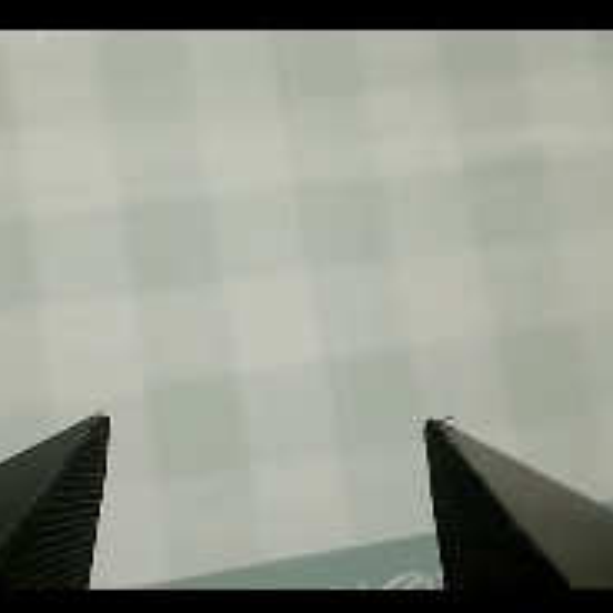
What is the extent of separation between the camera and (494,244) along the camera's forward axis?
370mm

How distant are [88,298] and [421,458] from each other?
15.9 centimetres

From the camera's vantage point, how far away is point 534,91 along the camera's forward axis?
381 millimetres

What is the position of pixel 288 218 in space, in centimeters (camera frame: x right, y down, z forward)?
(-0.8, -3.9, 35.7)

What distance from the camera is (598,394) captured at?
364mm

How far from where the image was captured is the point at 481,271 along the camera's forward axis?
366 mm

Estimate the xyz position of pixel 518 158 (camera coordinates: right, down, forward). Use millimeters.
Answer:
(98, -69, 375)

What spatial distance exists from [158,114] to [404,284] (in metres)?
0.133

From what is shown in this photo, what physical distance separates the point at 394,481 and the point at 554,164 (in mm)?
164

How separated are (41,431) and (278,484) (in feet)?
0.331

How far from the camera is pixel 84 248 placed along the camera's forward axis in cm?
34.3

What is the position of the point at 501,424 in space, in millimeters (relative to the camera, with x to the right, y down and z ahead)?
(86, 52, 355)

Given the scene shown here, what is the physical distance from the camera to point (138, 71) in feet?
1.168

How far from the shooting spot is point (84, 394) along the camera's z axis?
0.331 m

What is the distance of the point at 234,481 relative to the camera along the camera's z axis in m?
0.334

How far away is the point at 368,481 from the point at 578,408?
3.99 inches

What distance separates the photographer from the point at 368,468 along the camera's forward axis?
0.343 metres

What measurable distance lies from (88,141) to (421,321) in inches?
6.56
